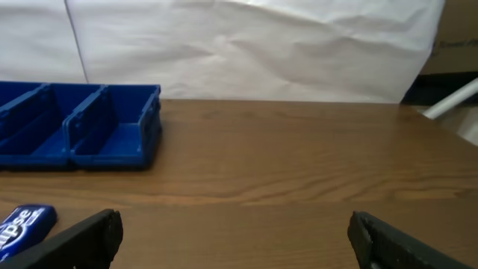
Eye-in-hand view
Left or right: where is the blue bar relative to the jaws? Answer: left
